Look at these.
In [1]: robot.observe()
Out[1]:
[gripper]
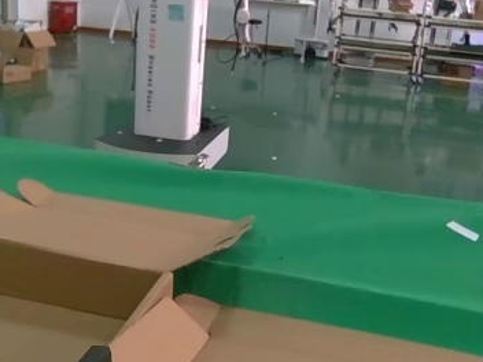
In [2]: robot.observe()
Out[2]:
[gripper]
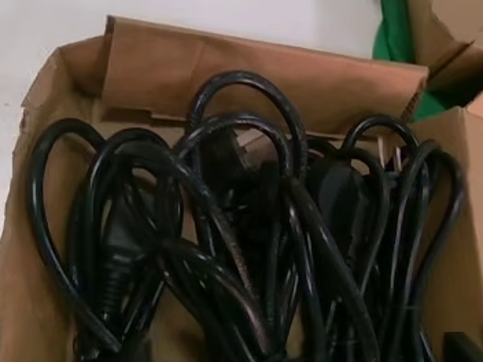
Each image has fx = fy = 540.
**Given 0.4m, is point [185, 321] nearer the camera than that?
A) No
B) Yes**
B

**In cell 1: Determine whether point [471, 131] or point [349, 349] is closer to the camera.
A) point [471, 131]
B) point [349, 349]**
B

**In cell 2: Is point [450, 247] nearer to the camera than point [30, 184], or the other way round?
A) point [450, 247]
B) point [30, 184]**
B

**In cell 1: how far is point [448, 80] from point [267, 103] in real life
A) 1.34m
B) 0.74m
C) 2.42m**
C

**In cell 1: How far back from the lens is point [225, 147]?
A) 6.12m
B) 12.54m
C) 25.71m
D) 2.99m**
D

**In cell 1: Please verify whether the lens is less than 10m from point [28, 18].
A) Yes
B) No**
A

